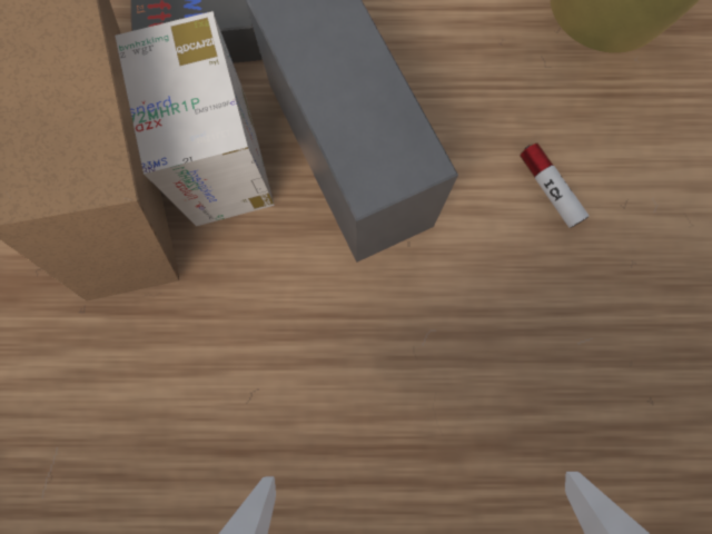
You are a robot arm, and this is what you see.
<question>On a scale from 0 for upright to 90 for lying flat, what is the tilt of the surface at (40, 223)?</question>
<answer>Roughly 2 deg.</answer>
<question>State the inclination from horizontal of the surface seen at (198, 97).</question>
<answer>Roughly 0 deg.</answer>
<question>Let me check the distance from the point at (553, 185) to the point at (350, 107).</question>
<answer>Roughly 11.2 cm.</answer>
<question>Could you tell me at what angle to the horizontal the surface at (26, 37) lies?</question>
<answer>Roughly 12 deg.</answer>
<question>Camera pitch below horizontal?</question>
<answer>Roughly 77 deg.</answer>
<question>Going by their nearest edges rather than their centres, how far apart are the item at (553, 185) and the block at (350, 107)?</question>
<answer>Roughly 5.5 cm.</answer>
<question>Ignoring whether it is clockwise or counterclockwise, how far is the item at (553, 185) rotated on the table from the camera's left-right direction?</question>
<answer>Roughly 60 deg.</answer>
